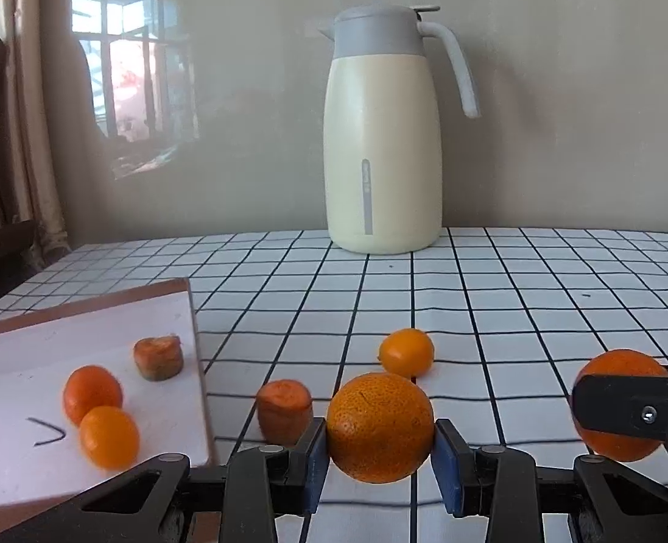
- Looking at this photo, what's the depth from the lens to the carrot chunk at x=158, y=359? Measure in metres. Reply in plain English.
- Estimated at 0.284 metres.
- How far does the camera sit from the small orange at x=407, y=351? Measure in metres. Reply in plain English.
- 0.266 metres or so.
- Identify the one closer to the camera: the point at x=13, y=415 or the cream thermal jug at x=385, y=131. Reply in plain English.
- The point at x=13, y=415.
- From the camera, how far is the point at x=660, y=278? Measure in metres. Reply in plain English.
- It's about 0.381 metres away.
